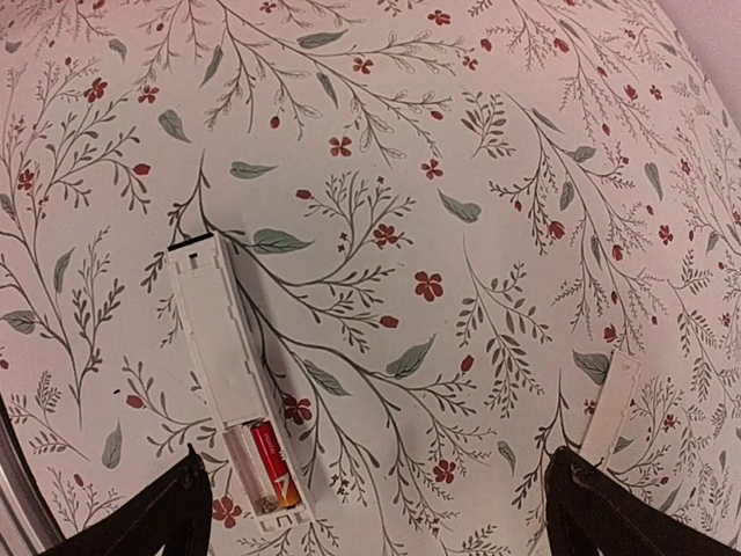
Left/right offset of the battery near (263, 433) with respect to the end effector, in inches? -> Estimate: 2.0 inches left.
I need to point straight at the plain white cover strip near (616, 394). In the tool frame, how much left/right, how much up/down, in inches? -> The alignment correction needed for the plain white cover strip near (616, 394) in the gripper's frame is 6.3 inches right and 3.0 inches down.
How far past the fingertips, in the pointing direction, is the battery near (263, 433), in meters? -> About 0.059 meters along the axis.
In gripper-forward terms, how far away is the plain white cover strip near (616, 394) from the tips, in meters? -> The plain white cover strip near (616, 394) is 0.100 meters ahead.
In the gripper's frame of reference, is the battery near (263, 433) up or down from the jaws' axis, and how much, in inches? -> The up/down offset of the battery near (263, 433) from the tool axis, in the gripper frame, is 2.0 inches down.
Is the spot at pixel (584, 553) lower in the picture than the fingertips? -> Yes.
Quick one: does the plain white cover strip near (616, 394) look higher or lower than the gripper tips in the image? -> In the image, the plain white cover strip near (616, 394) appears higher than the gripper tips.
